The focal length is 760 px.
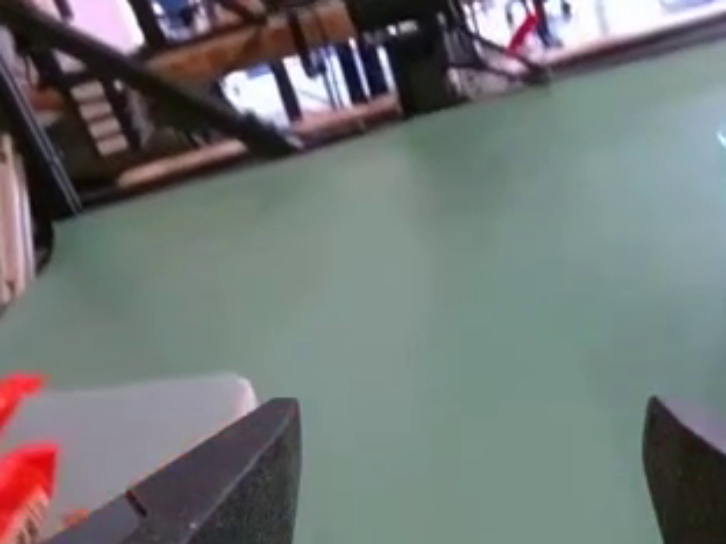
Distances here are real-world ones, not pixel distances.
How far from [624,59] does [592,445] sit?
0.55 m

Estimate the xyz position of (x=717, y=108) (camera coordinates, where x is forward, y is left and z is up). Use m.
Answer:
(0.566, -0.270, 0.124)

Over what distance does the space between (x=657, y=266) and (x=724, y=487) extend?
1.111 ft

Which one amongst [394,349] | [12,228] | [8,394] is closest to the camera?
[8,394]

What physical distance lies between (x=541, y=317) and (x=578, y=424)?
9.0 centimetres

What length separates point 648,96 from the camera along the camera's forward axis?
0.64 m

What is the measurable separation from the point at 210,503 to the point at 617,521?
0.22 meters

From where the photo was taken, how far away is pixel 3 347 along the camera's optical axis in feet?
1.86

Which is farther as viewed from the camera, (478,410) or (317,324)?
(317,324)

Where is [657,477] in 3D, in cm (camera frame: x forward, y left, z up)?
(9.9, -4.0, -2.8)

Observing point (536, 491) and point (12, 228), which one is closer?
point (536, 491)

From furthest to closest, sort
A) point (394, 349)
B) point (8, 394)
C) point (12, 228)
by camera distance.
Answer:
point (12, 228)
point (394, 349)
point (8, 394)

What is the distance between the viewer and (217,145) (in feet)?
2.64

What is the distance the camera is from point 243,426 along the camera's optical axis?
0.310ft

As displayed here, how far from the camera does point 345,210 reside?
0.61m

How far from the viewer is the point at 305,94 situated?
79.5cm

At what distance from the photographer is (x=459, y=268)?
46.5 centimetres

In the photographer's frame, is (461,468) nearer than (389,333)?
Yes

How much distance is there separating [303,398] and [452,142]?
0.36 metres

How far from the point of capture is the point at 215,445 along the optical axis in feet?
0.29

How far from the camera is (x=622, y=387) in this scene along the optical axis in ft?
1.05

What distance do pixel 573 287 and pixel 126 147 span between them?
0.55 meters

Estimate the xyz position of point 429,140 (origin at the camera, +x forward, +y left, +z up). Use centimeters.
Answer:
(70.2, -6.2, 11.9)
